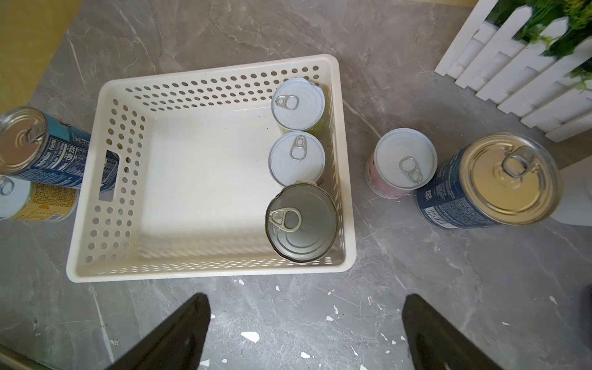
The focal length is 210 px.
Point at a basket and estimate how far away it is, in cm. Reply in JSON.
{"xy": [205, 269], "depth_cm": 23.7}
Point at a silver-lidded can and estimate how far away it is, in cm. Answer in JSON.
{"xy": [301, 220], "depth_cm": 20.7}
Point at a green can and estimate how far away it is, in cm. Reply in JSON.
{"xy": [298, 104], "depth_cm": 28.7}
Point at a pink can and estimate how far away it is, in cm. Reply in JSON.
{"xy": [297, 156], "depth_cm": 27.2}
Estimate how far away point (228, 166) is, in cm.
34.1
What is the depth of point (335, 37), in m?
0.38
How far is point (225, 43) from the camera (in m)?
0.40
